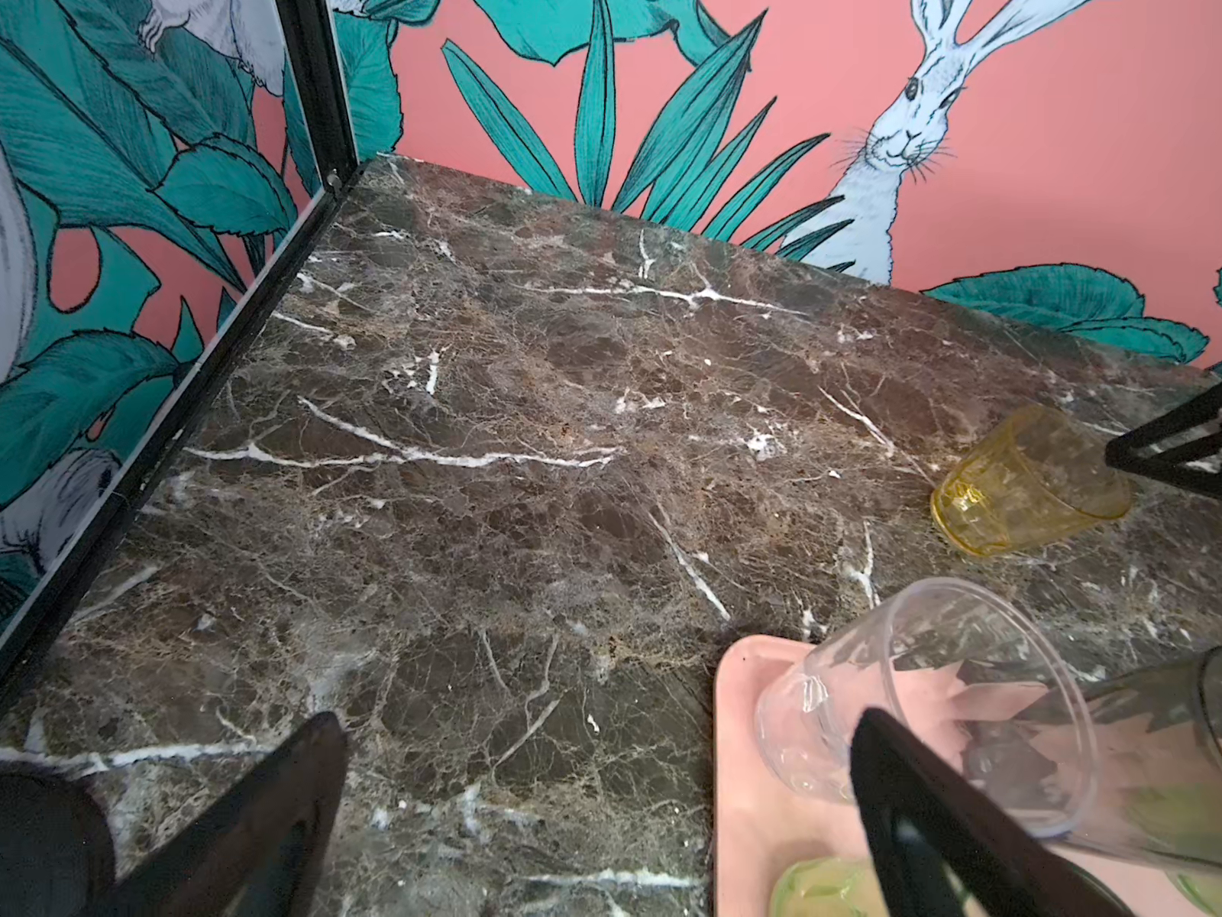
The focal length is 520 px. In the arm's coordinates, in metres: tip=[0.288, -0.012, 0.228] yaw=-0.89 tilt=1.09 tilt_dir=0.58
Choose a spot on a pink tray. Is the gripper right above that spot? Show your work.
Pink tray: at (779, 829)
Going straight down, the gripper lands at: (509, 801)
Offset right in the image ≈ 0.147 m
Offset up in the image ≈ -0.012 m
Image right, in the arm's axes = (cos(yaw), sin(yaw)) = (cos(-0.89), sin(-0.89)) = (0.629, -0.777)
Image up, in the arm's axes = (-sin(yaw), cos(yaw)) = (0.777, 0.629)
Move = offset right × image right + offset up × image up = 0.147 × (0.629, -0.777) + (-0.012) × (0.777, 0.629) = (0.083, -0.122) m
New position = tip + move = (0.288, -0.012) + (0.083, -0.122) = (0.371, -0.134) m
Length of the move = √(0.083² + (-0.122)²) = 0.148 m
Lined up (within 0.02 m)? 0.148 ≥ 0.02, so no
